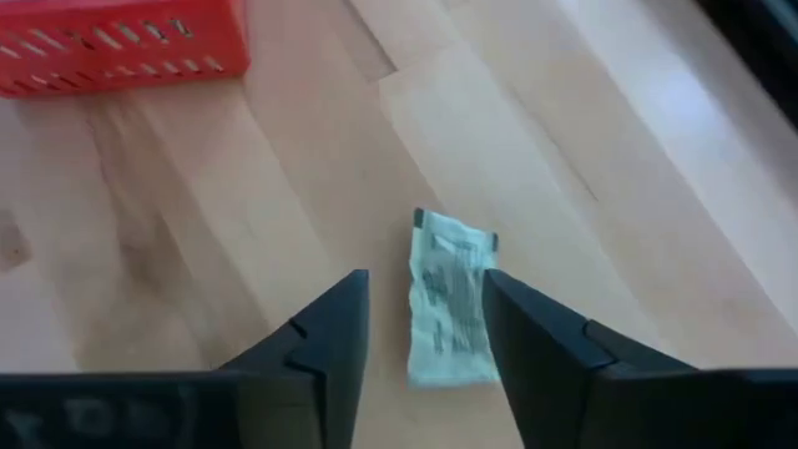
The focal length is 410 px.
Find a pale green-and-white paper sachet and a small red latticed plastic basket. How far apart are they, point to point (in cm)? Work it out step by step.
Pale green-and-white paper sachet: pixel (449, 297), depth ~ 13.2 cm
Small red latticed plastic basket: pixel (119, 44), depth ~ 11.6 cm
Offset in the image plane ~ 12.3 cm
Depth offset = 13.2 - 11.6 = 1.6 cm
Total distance = sqrt(offset in the image plane**2 + depth offset**2) = sqrt(12.3**2 + 1.6**2) = 12.4 cm
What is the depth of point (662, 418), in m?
0.04
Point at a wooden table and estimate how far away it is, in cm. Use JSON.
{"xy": [248, 250], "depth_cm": 14.1}
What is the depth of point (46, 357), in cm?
13.2
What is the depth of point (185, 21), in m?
0.11
